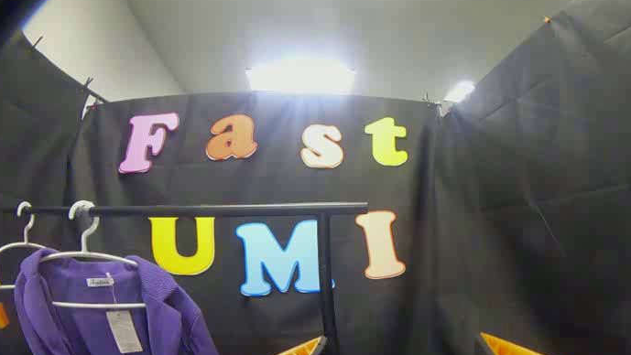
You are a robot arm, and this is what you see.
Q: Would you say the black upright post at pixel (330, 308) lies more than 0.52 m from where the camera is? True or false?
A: false
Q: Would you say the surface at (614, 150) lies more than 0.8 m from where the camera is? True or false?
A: false
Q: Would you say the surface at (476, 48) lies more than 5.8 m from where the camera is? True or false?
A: false
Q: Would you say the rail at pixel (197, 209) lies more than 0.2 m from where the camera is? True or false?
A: true
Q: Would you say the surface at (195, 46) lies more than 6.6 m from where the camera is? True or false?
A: false
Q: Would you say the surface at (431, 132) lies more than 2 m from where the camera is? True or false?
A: false
